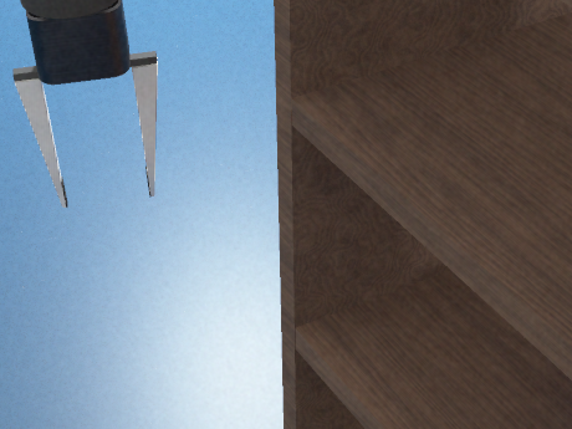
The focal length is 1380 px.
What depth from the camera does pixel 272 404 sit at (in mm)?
1084

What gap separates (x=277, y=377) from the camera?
1.110 meters

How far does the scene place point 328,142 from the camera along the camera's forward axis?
75.2cm

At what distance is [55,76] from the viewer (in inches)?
38.23

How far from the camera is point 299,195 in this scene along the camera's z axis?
32.18 inches

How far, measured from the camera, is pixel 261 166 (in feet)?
4.474

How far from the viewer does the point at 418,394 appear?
82.2cm
